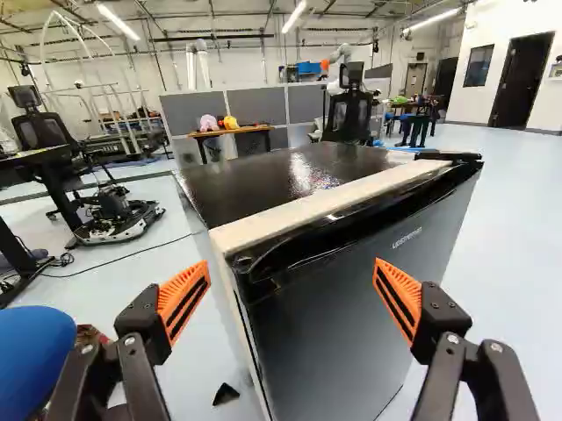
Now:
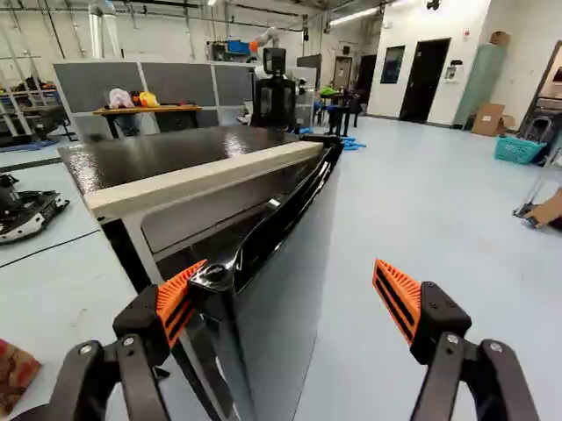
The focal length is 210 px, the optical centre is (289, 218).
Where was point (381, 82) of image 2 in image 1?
[464, 85]
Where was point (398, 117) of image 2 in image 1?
[487, 124]
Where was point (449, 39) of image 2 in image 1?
[552, 33]
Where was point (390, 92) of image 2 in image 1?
[476, 96]
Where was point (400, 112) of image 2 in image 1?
[490, 118]
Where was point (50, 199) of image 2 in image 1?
[151, 207]
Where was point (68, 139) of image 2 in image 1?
[166, 157]
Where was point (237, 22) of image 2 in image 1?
[307, 44]
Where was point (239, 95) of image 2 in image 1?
[309, 112]
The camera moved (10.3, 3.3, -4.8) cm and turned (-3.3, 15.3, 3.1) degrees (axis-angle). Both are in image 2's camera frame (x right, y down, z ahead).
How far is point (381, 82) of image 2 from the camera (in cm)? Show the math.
Match in image 1: (464, 85)
Lens distortion: small
Without the rotation = (464, 85) rotated by (3.3, -15.3, -3.1) degrees = (383, 83)
Parallax in x = 383 - 381 = 2 px, too small to triangulate
Depth ≈ 659.4 cm
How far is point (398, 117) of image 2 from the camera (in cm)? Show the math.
Match in image 1: (487, 124)
Lens distortion: small
Without the rotation = (487, 124) rotated by (3.3, -15.3, -3.1) degrees = (400, 120)
Parallax in y = 120 - 117 = 3 px, too small to triangulate
Depth ≈ 653.4 cm
